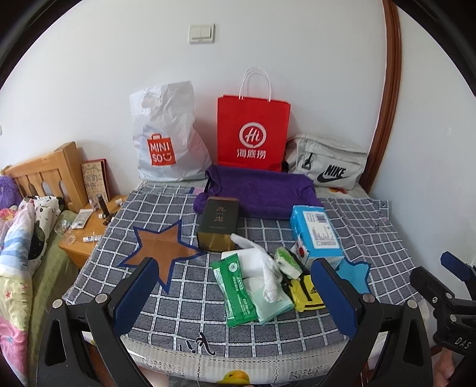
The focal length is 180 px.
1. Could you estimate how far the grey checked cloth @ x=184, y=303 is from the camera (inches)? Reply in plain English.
The grey checked cloth @ x=184, y=303 lies at roughly 11.4 inches from the camera.
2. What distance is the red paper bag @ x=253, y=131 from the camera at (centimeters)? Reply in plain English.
Along the camera's viewing axis, the red paper bag @ x=253, y=131 is 54.6 centimeters out.
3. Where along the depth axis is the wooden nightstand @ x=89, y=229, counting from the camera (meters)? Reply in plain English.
The wooden nightstand @ x=89, y=229 has a depth from the camera of 0.600 meters.
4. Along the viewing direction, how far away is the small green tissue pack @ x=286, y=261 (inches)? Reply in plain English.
The distance between the lens and the small green tissue pack @ x=286, y=261 is 11.8 inches.
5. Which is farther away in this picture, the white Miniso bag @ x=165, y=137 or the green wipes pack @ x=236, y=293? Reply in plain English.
Depth comparison of the white Miniso bag @ x=165, y=137 and the green wipes pack @ x=236, y=293: the farther is the white Miniso bag.
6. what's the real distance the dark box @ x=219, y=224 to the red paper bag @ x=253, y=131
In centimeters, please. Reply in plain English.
Straight-line distance, the dark box @ x=219, y=224 to the red paper bag @ x=253, y=131: 34.1 centimeters.
